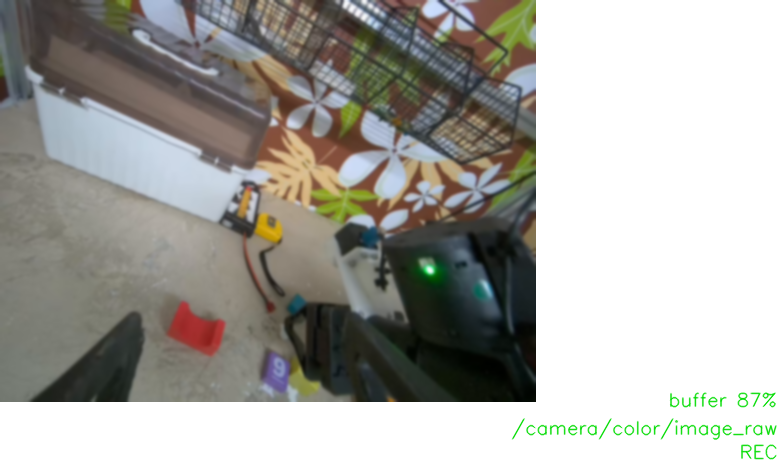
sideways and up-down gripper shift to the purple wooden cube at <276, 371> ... right 4 centimetres; down 22 centimetres
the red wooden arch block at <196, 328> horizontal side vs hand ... left
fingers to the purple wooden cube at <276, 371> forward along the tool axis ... 10 centimetres
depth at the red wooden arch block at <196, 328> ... 28 centimetres
